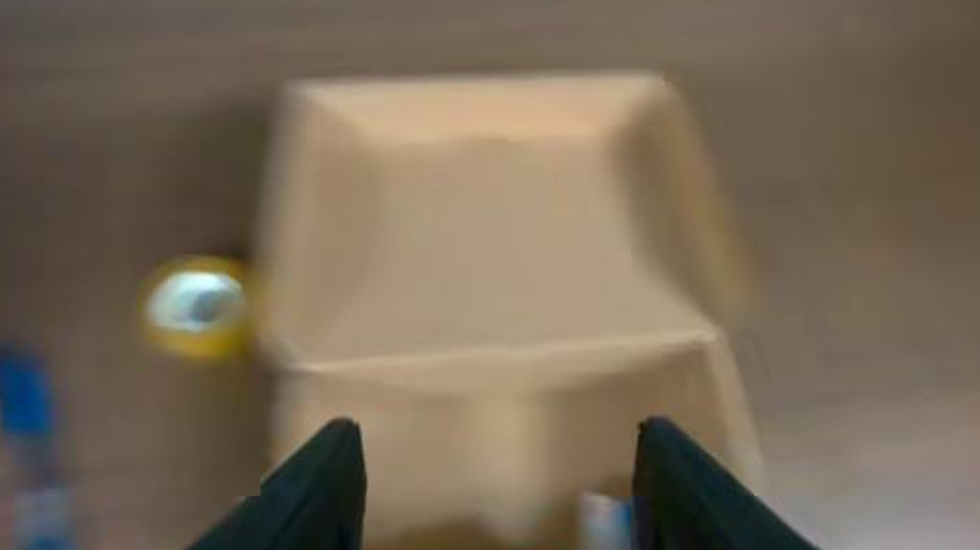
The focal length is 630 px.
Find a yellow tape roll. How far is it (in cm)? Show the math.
Pixel: (195, 311)
Edge pixels: (194, 257), (194, 357)
Apparent size = 357 − 257 = 100 px
True size ≈ 5.8 cm
Distance from the camera = focal length × true size / apparent size = 630 × 5.8 / 100 = 36.5 cm
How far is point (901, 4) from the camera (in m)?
0.53
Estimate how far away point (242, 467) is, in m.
0.34
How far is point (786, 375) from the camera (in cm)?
38.3
